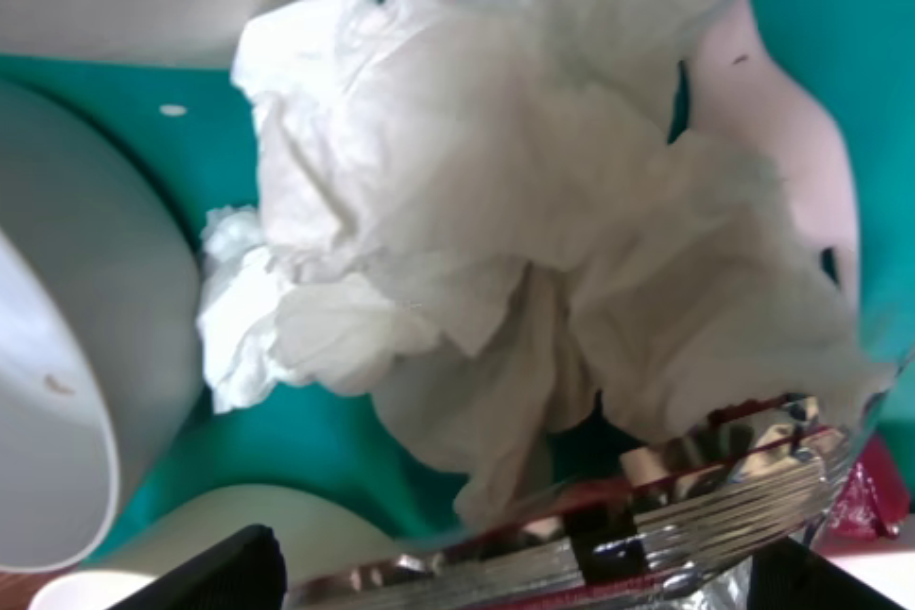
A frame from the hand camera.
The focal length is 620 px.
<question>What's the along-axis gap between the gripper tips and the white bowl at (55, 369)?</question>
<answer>Projected onto the approach axis, the distance from the fingertips to the white bowl at (55, 369) comes to 8.4 cm.</answer>
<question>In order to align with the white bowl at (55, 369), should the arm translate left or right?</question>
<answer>With the gripper as reference, the white bowl at (55, 369) sits to the left.</answer>
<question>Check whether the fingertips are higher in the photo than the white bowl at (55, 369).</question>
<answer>No.</answer>
